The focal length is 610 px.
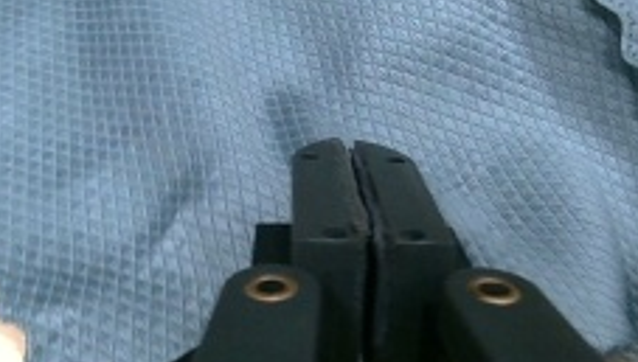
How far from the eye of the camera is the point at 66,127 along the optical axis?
0.397ft

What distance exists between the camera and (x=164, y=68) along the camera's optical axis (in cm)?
12.9

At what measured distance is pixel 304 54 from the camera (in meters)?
0.140

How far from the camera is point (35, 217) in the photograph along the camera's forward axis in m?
0.105

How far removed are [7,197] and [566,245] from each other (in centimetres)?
9.9

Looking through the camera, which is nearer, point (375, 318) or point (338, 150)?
point (375, 318)

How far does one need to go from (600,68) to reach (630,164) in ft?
0.079

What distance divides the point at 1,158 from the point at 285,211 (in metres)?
0.055

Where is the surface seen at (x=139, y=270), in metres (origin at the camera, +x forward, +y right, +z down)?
(0.100, -0.030, 0.015)

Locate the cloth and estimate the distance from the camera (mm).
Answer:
(127,49), 133 mm

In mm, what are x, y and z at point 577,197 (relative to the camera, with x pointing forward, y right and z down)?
(114, 48, 3)

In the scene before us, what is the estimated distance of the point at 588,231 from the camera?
11.0cm

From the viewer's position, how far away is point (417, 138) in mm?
127

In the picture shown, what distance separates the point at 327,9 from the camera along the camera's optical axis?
14.3 centimetres

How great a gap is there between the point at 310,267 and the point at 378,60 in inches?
2.75

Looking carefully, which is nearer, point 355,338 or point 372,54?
point 355,338

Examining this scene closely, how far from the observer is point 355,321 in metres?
0.081

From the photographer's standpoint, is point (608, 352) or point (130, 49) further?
point (130, 49)
